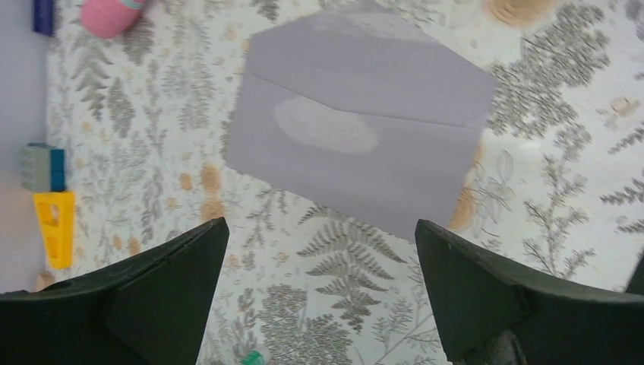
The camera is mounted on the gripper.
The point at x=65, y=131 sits 478 millimeters from the camera.
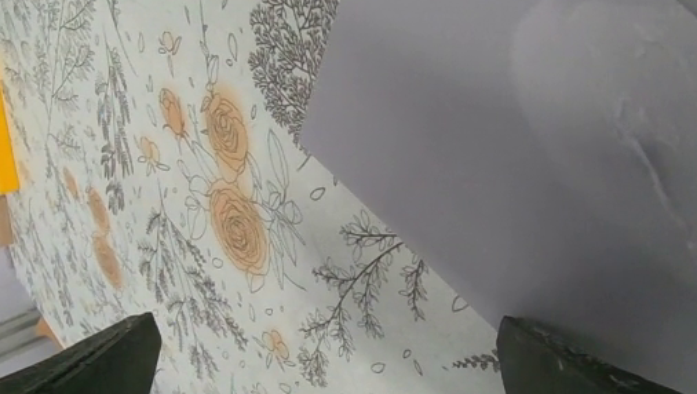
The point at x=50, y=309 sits 570 millimeters from the camera.
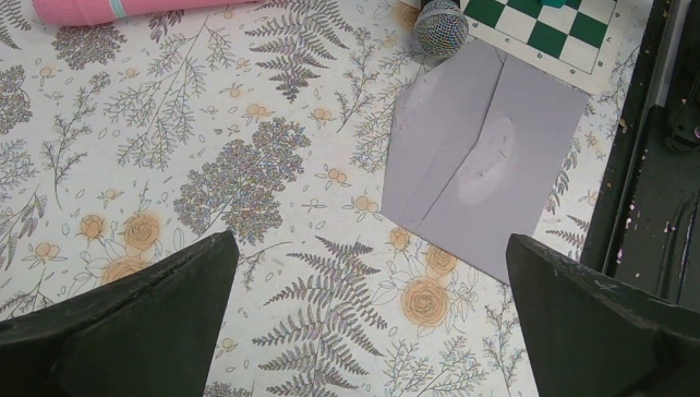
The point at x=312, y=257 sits 393 millimeters from the camera.
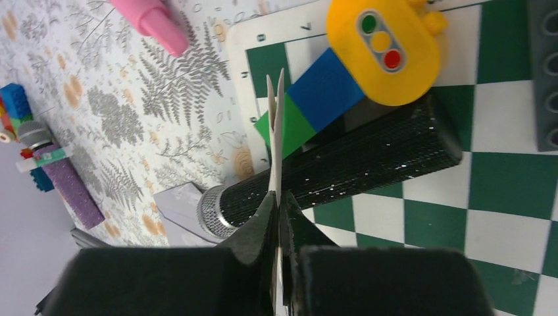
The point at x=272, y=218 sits 105 millimeters from the camera.
